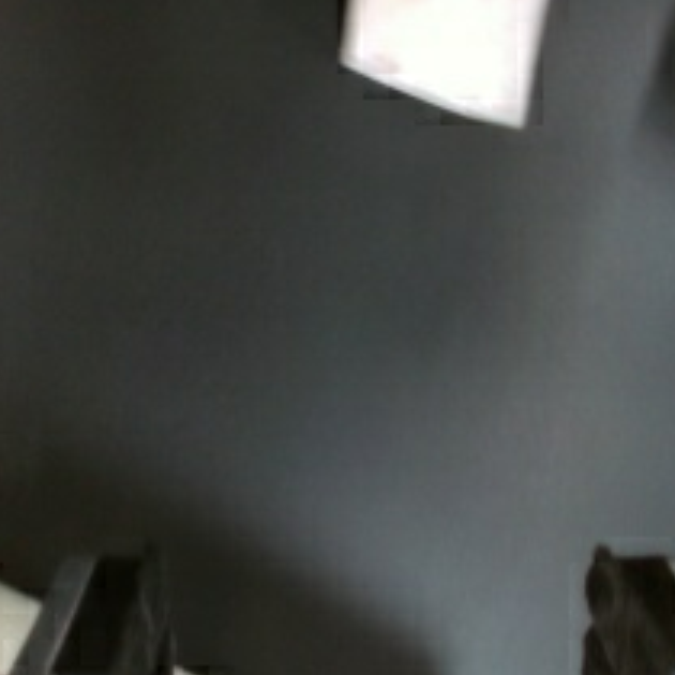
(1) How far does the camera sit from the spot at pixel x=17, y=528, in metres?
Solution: 0.127 m
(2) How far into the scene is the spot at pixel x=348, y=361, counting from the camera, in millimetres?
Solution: 125 mm
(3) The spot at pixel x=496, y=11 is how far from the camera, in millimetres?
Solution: 88 mm
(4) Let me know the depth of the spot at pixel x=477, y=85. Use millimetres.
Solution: 90 mm
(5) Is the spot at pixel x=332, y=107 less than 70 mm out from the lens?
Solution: nope
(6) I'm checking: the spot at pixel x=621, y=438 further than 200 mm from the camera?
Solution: nope
